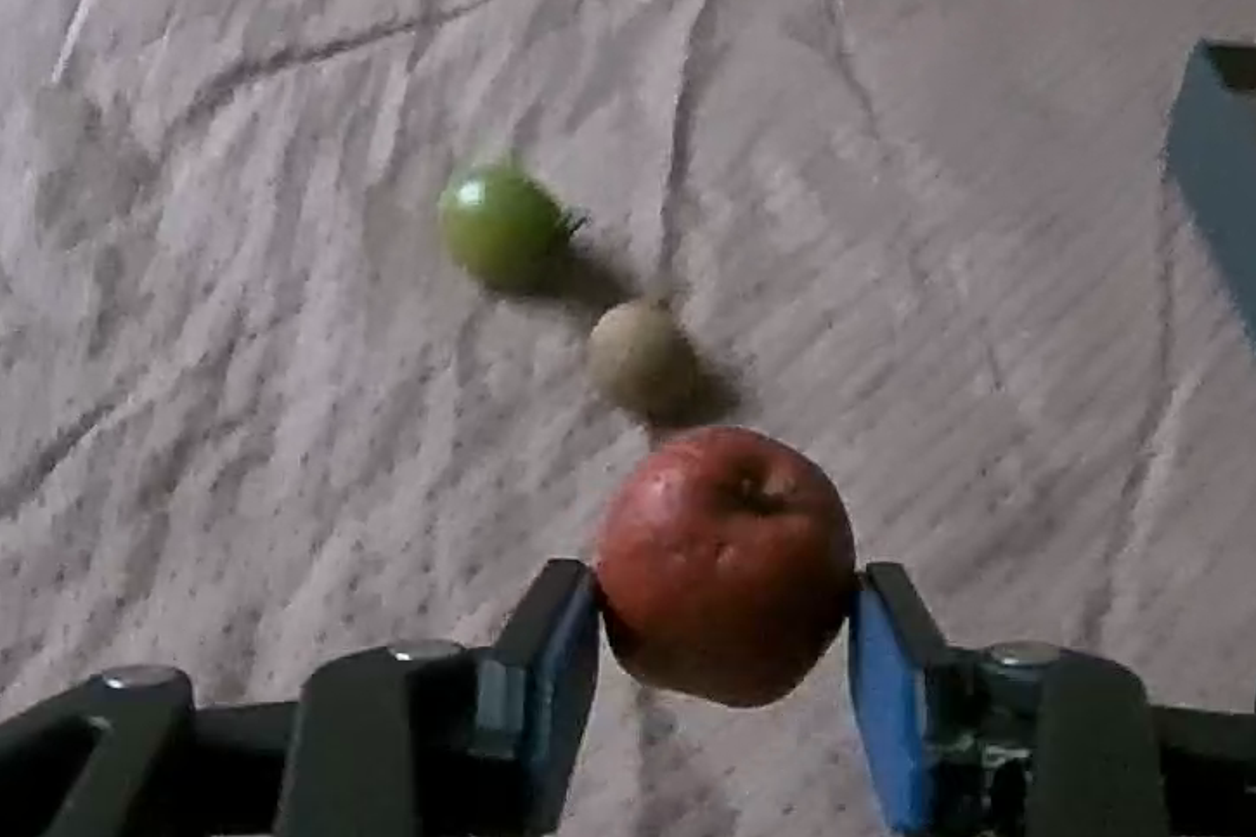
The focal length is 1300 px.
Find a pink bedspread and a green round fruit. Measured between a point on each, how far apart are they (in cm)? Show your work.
Pink bedspread: at (58, 335), depth ≈ 30.2 cm
Green round fruit: at (501, 226), depth ≈ 32.9 cm
Gap across the image ≈ 11.7 cm
Depth gap = 32.9 − 30.2 = 2.7 cm
Total distance = √(gap across the image² + depth gap²) = √(11.7² + 2.7²) = 12.0 cm
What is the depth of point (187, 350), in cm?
30.7
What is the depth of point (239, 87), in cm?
38.4
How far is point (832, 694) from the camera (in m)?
0.255
